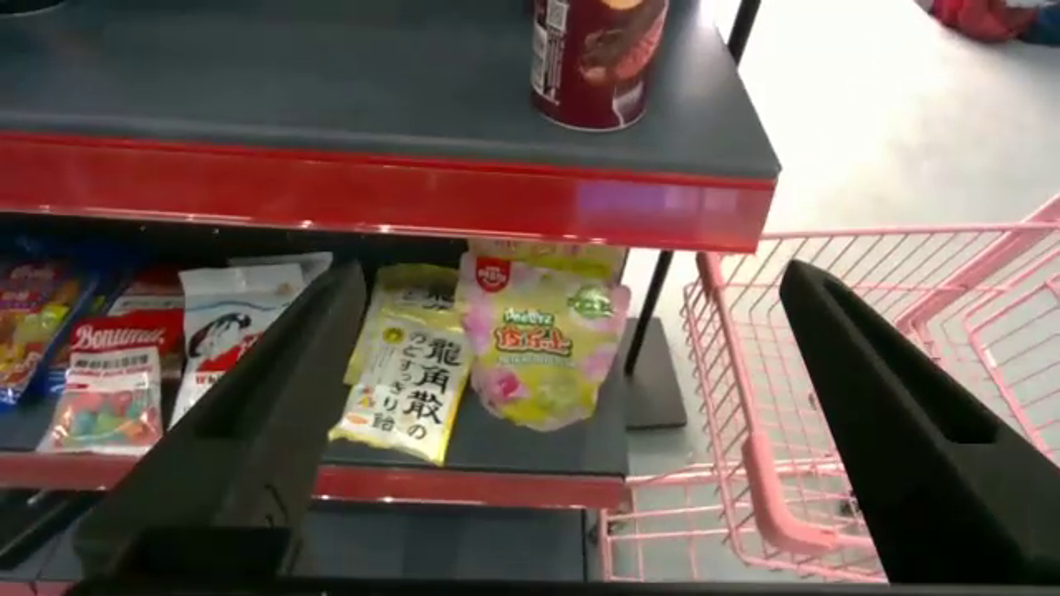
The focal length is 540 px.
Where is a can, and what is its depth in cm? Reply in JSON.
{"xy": [598, 35], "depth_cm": 25.6}
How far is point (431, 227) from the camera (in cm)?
28.6
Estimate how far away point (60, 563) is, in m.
0.865
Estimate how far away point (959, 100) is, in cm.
219.1
